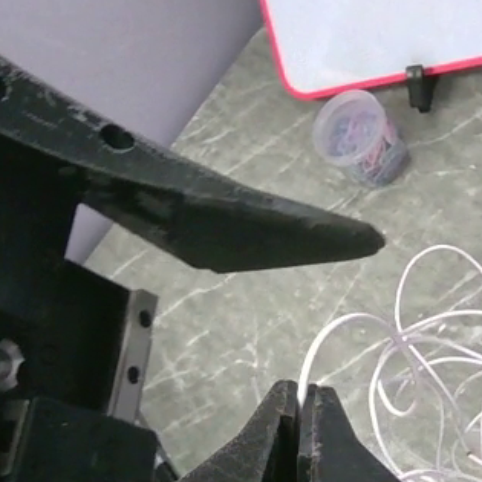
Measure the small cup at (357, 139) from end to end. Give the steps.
Actual size ≈ 7.7 cm
Edge pixels: (330, 101), (387, 183)
Size in the image = √((387 - 330)² + (183 - 101)²) = 100 px
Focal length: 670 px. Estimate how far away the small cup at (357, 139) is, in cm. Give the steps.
Distance from the camera = focal length · actual size / size in the image = 670 · 7.7 / 100 = 51.6 cm
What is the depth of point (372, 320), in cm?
51.2
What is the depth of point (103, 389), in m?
0.22
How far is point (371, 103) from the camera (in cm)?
50.0
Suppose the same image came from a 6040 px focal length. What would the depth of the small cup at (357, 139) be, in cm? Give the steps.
Distance from the camera = focal length · actual size / size in the image = 6040 · 7.7 / 100 = 465.1 cm
